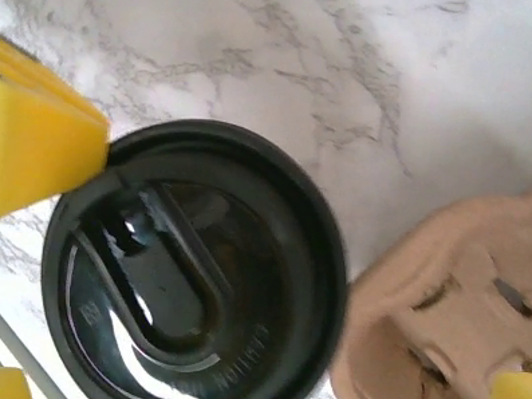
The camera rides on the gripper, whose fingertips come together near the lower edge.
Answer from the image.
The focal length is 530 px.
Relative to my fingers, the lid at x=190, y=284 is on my left.
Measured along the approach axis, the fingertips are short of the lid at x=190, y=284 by 4.0 centimeters.
